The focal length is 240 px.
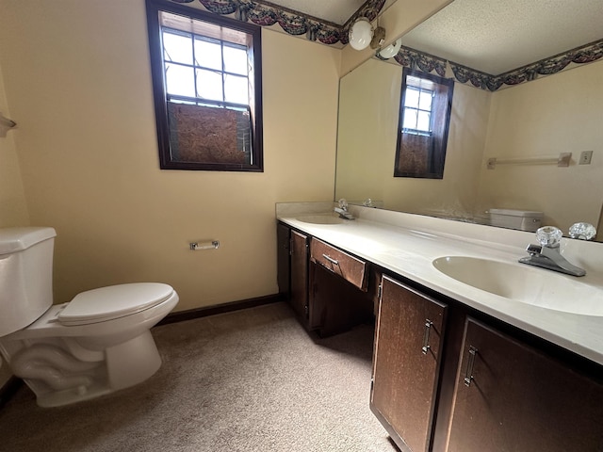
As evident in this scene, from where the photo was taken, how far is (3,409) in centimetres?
110

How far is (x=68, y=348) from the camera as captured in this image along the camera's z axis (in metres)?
1.14

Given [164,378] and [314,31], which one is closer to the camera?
[164,378]

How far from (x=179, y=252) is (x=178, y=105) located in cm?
101

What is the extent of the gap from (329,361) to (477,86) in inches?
64.6

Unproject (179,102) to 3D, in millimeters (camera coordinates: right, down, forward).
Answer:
(-820, -833, 1602)

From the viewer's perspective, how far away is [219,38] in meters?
1.64

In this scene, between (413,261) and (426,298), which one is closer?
(426,298)

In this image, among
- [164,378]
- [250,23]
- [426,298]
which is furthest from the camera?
[250,23]

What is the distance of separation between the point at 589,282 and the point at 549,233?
17 centimetres

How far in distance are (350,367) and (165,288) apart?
3.76 ft

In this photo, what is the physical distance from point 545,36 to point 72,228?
2.48 metres

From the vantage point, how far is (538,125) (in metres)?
0.93

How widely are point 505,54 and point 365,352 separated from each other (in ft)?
5.46

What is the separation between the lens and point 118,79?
4.62 feet

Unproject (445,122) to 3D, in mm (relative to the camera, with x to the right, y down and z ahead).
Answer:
(787, -565, 1305)

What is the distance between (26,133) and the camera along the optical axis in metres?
1.29

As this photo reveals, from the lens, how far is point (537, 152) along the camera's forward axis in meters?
0.94

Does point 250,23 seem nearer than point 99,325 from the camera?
No

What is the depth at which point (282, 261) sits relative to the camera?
75.8 inches

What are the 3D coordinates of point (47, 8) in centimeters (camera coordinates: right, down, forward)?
(-133, -113, 124)

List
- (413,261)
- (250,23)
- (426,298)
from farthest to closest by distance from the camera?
(250,23) > (413,261) > (426,298)

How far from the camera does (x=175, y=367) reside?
1.36 metres
